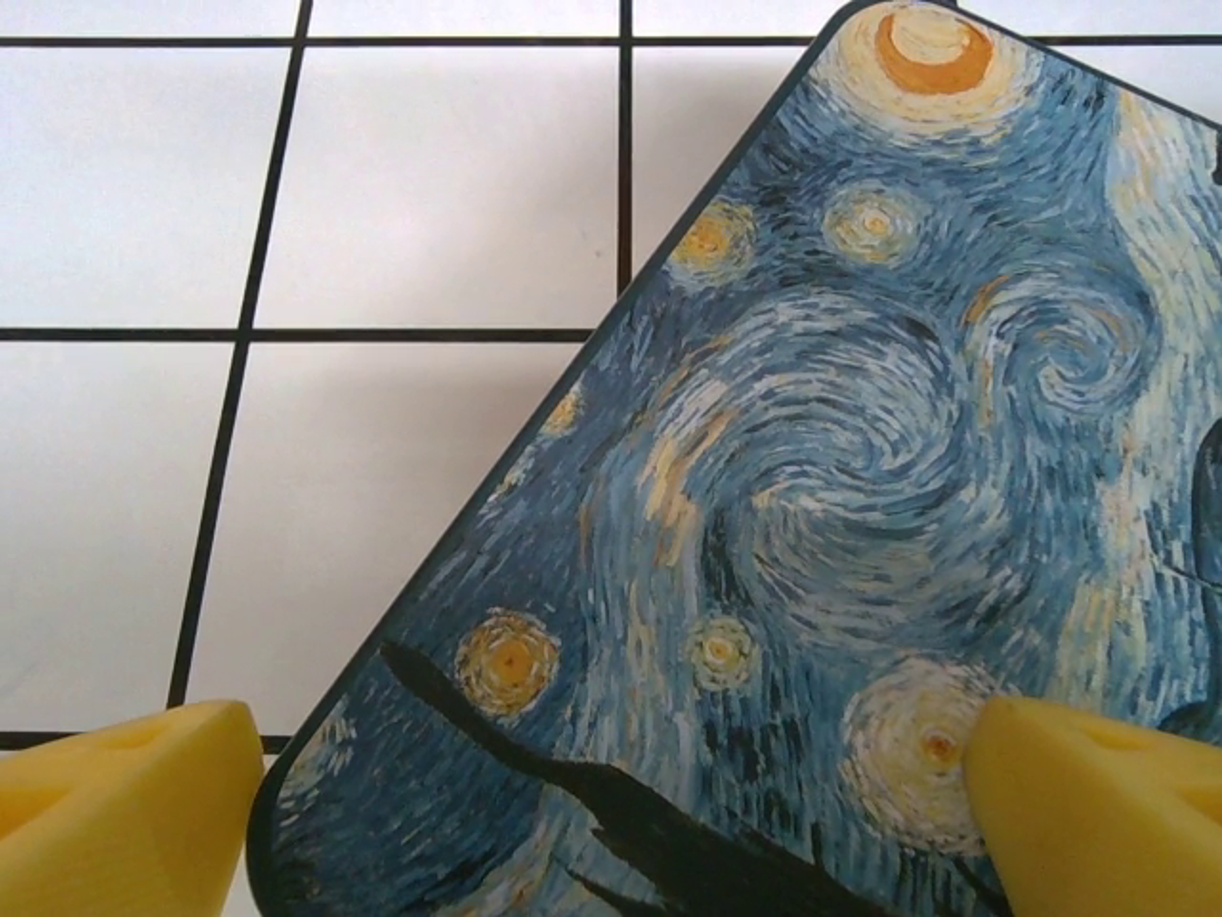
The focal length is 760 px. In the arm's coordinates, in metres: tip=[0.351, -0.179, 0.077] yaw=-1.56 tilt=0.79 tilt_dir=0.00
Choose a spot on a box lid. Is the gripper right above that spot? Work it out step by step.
Box lid: pixel (860, 478)
Spot straight below the gripper: (618, 737)
Gap right in the picture ≈ 0.032 m
Gap up in the picture ≈ 0.034 m
Picture right, in the arm's axes = (cos(yaw), sin(yaw)) = (cos(-1.56), sin(-1.56)) = (0.011, -1.000)
Picture up, in the arm's axes = (-sin(yaw), cos(yaw)) = (1.000, 0.011)
Move = gap right * picture right + gap up * picture up = 0.032 * (0.011, -1.000) + 0.034 * (1.000, 0.011) = (0.034, -0.032) m
New position = tip + move = (0.351, -0.179) + (0.034, -0.032) = (0.385, -0.211) m
Distance to move = sqrt(0.034^2 + (-0.032)^2) = 0.047 m
Lined up (within 0.02 m)? 0.047 >= 0.02, so no
